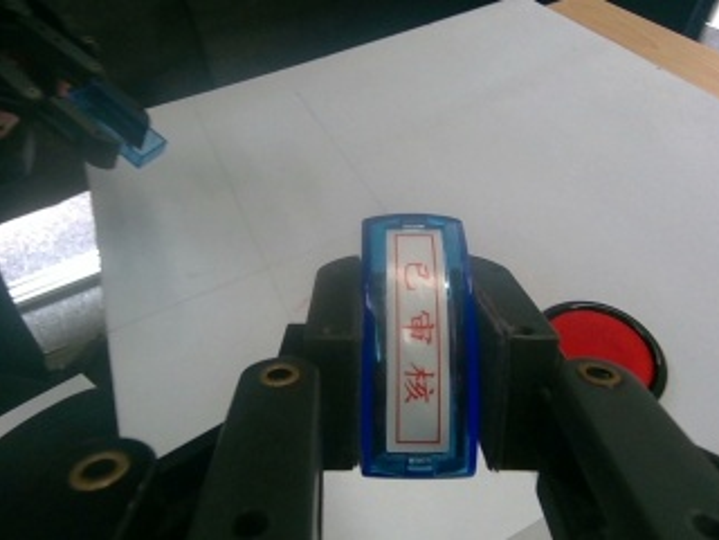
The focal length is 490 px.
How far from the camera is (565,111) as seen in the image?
1.324 feet

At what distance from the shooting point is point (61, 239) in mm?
1413

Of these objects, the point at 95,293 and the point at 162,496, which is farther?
the point at 95,293

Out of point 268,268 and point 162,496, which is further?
point 268,268

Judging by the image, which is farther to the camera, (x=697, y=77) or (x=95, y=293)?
(x=95, y=293)

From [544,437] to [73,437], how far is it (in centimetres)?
29.7

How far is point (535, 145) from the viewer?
38.0 cm

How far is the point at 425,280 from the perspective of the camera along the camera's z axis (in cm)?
9.2

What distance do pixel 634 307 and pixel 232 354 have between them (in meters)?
0.235

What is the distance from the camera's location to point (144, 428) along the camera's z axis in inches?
10.35

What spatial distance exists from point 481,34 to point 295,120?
22.1 centimetres

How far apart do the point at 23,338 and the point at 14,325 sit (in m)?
0.018

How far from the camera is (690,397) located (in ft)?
0.788

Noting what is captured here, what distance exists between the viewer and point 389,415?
0.086 metres

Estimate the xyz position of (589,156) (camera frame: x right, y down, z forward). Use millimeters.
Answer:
(174, -86, 366)

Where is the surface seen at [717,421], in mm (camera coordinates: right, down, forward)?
(173, 73, 231)

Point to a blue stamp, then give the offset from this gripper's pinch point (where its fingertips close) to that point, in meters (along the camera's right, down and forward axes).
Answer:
(419, 347), offset (0.001, 0.006, -0.024)

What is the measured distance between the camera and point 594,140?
377mm
